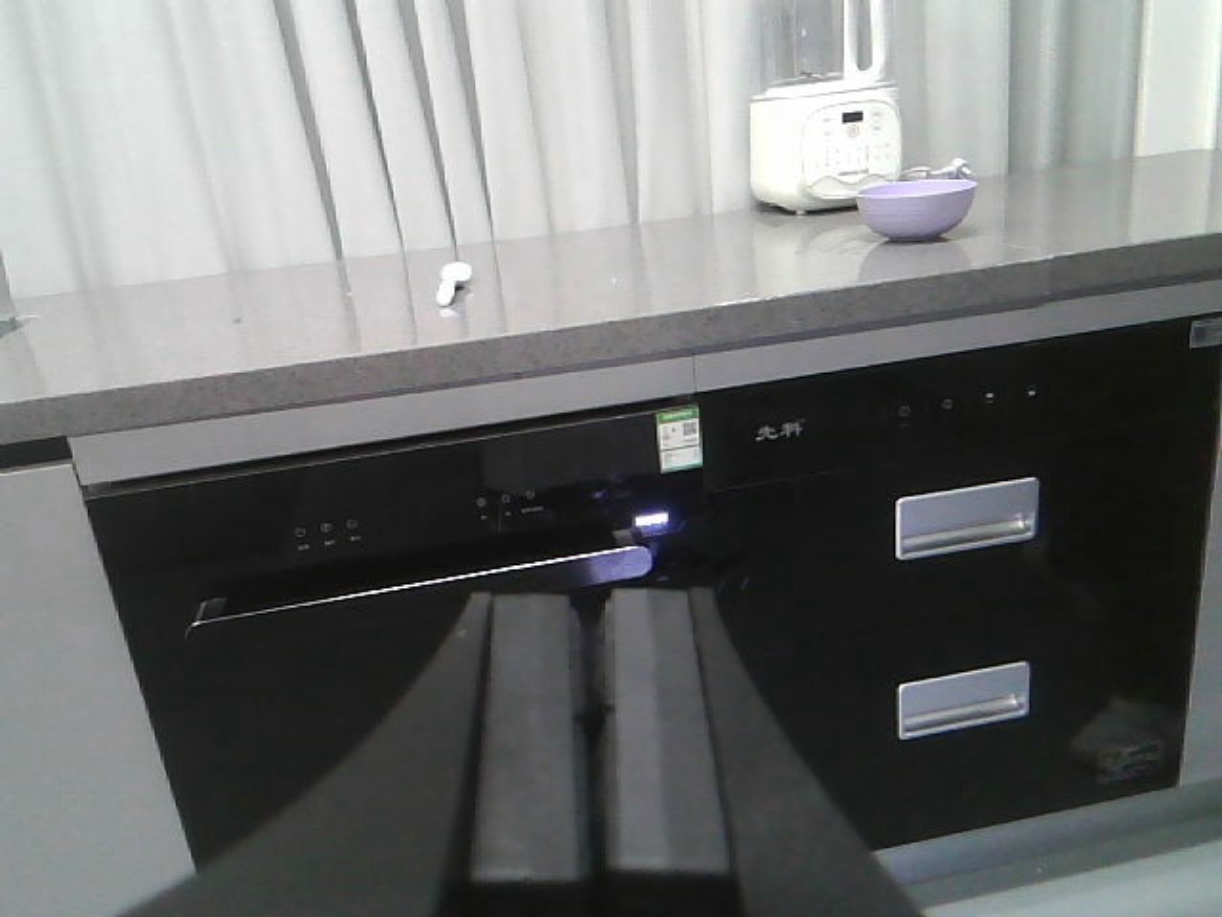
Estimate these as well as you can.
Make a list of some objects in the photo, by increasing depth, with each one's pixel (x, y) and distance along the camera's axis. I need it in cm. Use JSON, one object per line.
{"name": "black built-in oven", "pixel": [713, 652], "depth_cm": 9.6}
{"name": "purple bowl", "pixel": [919, 209], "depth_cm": 106.3}
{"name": "black disinfection cabinet", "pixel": [965, 589], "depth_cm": 108.1}
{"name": "white rice cooker", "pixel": [818, 140], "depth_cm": 134.0}

